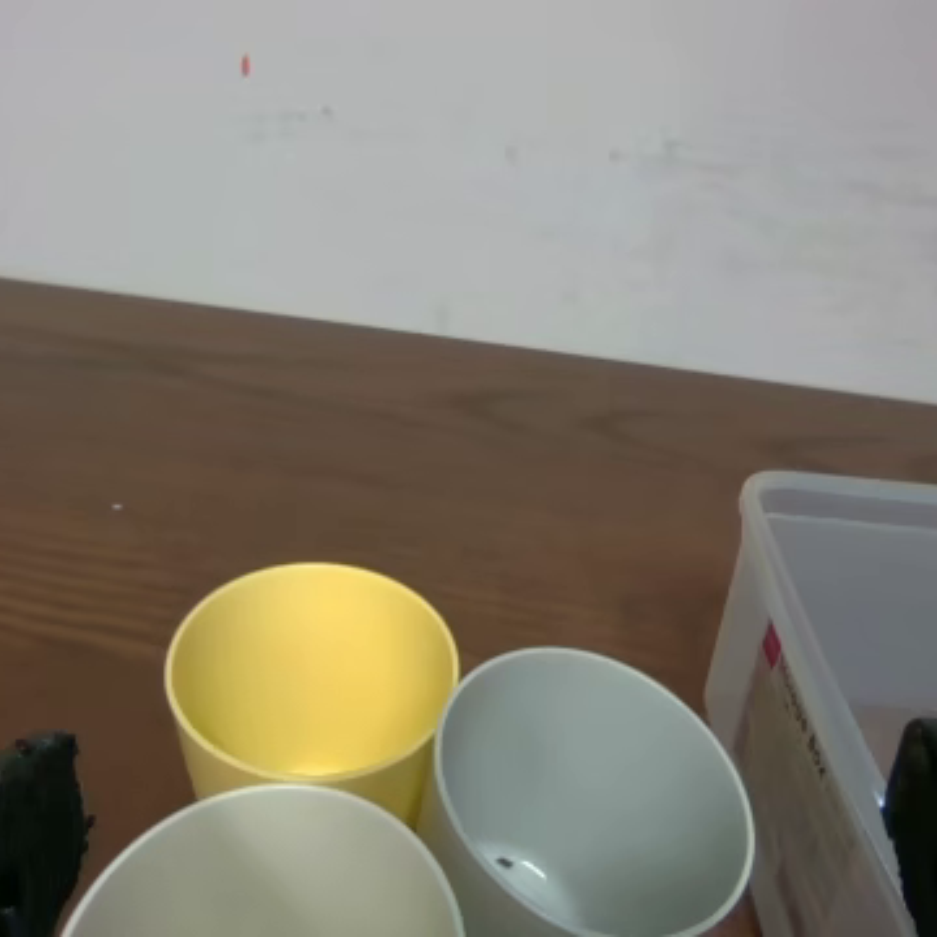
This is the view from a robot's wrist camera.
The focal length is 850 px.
Prompt: After turning the image 90 degrees clockwise, is the grey cup at (589, 787) below or above the cream cup at (271, 873)?
Response: below

Prompt: Suppose the cream cup at (271, 873) and the grey cup at (589, 787) swapped spots. In the image, which side of the grey cup at (589, 787) would the cream cup at (271, 873) then be on: left or right?
Response: right

Prompt: Does the left side of the frame lie nearer to the yellow cup at (308, 683) than the right side does?
Response: yes

